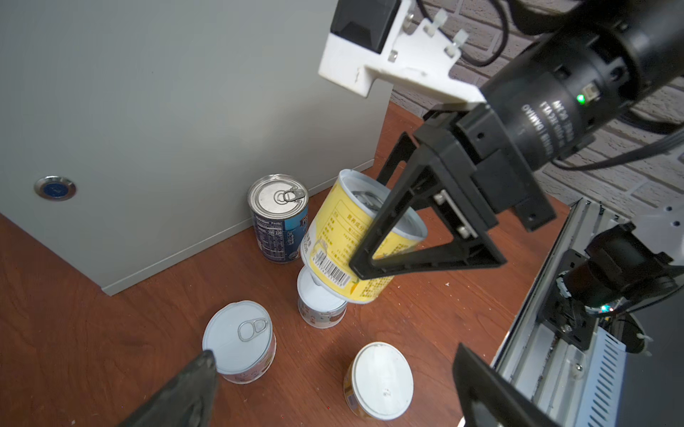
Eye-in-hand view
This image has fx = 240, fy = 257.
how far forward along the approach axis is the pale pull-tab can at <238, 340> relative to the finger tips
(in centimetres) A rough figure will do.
13 cm

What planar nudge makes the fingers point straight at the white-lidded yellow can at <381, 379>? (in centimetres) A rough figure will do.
5 cm to the right and 16 cm down

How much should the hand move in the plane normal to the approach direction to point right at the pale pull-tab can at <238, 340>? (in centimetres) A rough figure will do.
11 cm to the left and 15 cm down

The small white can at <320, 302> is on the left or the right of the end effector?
Left

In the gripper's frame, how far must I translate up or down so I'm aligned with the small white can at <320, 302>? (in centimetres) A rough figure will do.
14 cm down

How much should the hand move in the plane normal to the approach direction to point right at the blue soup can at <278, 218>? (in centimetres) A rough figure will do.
7 cm to the left and 5 cm down

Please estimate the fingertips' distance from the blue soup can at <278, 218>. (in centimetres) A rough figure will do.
24 cm

